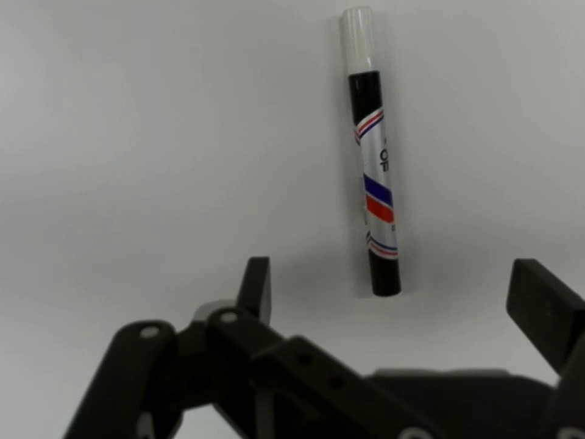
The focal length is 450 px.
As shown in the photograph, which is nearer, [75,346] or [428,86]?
[428,86]

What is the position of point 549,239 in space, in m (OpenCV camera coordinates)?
(0.144, 0.011, 0.246)

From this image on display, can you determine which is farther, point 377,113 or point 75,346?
point 75,346

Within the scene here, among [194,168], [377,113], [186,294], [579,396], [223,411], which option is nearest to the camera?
[579,396]

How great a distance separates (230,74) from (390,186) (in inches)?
3.83

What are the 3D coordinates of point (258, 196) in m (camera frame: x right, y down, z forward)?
(-0.018, -0.012, 0.242)

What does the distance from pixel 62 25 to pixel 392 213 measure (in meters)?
0.185

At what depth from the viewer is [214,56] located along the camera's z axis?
222mm

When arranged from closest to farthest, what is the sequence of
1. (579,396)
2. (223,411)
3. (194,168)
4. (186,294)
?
(579,396) → (223,411) → (194,168) → (186,294)

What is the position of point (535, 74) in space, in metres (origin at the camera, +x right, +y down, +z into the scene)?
(0.123, -0.073, 0.222)

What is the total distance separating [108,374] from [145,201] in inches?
6.27

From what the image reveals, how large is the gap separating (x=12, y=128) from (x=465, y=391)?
0.797ft

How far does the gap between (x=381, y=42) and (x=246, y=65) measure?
0.222 feet

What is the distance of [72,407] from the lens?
28.0cm

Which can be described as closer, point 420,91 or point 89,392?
point 89,392

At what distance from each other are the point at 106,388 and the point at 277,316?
0.175m

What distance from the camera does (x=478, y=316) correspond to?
26.0cm

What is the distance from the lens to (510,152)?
233mm

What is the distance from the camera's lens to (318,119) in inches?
9.05

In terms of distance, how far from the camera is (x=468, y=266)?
25.1 centimetres

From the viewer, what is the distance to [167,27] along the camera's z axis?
0.219 meters

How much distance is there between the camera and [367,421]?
72mm

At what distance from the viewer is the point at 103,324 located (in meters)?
0.264
